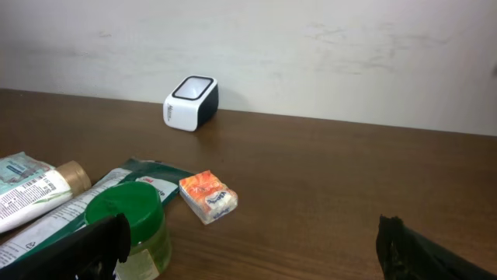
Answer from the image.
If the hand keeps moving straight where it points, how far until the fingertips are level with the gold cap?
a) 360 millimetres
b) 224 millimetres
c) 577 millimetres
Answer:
b) 224 millimetres
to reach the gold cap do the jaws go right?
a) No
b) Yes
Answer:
a) No
